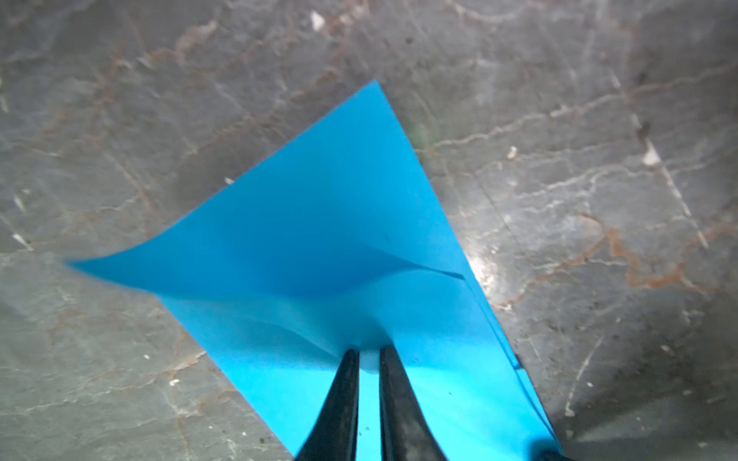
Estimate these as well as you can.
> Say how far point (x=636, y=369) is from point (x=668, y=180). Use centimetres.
The vector from point (x=636, y=369) to point (x=668, y=180) has a length of 6.7 cm.
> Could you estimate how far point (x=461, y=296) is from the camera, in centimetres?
The range from the camera to point (x=461, y=296) is 8.4 cm.
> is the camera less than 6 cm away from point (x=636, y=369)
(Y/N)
N
